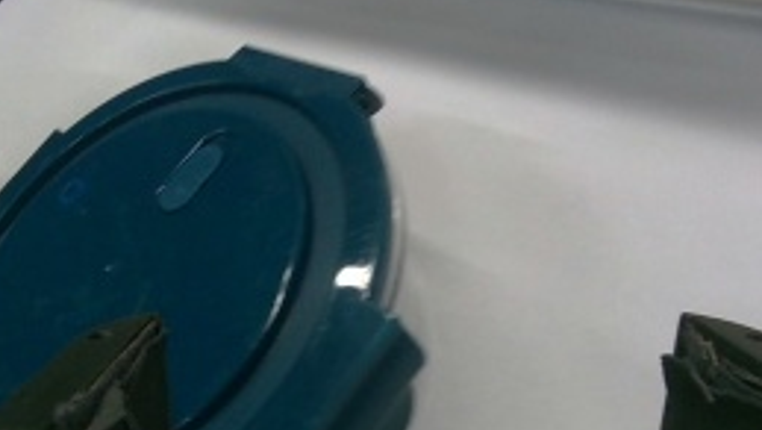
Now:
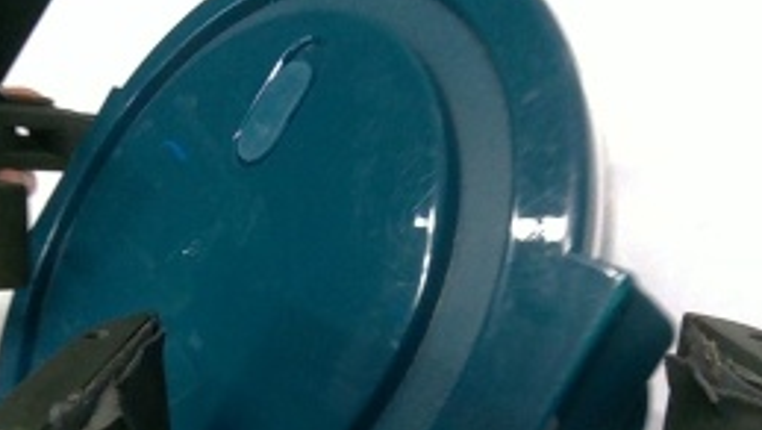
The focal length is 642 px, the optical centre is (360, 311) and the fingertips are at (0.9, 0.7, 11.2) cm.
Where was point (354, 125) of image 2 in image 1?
[247, 198]
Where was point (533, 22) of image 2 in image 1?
[373, 155]
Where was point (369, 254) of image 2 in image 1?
[243, 287]
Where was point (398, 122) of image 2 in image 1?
[277, 202]
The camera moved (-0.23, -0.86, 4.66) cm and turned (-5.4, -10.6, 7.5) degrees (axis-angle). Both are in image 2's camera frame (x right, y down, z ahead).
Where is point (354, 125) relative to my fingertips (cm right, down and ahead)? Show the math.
Same point in image 1: (247, 198)
Lens distortion: small, but the shift is too small to rely on once the turn is undone
Depth by eye ≈ 10.9 cm
Right of the camera = (x − centre x) × depth ÷ focal length = (354 − 360) × 10.9 ÷ 642 = -0.1 cm
Down from the camera = (y − centre y) × depth ÷ focal length = (125 − 311) × 10.9 ÷ 642 = -3.2 cm
Offset = (right, down, depth) − fingertips = (-0.1, -3.2, 10.9) − (0.9, 0.7, 11.2) = (-1.0, -3.9, -0.3) cm
Between the fingers? no
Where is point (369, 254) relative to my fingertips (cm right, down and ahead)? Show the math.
Same point in image 1: (243, 287)
Lens distortion: small
Without the rotation = (243, 287) rotated by (5.4, 10.6, -7.5) degrees = (356, 235)
Parallax in y = 235 − 254 = -19 px
Pixels from centre = 235 − 311 = -76 px
Depth = (focal length × move down − pixels from centre × move ahead) ÷ parallax = (642 × (-0.86) − (-76) × 4.66) ÷ (-19) = (-552.12 − (-354.16)) ÷ (-19) = -197.96 ÷ (-19) = 10.4 cm
Right of the camera = (x − centre x) × depth ÷ focal length = (369 − 360) × 10.4 ÷ 642 = 0.1 cm
Down from the camera = (y − centre y) × depth ÷ focal length = (254 − 311) × 10.4 ÷ 642 = -0.9 cm
Offset = (right, down, depth) − fingertips = (0.1, -0.9, 10.4) − (0.9, 0.7, 11.2) = (-0.8, -1.6, -0.8) cm
Between the fingers? maybe
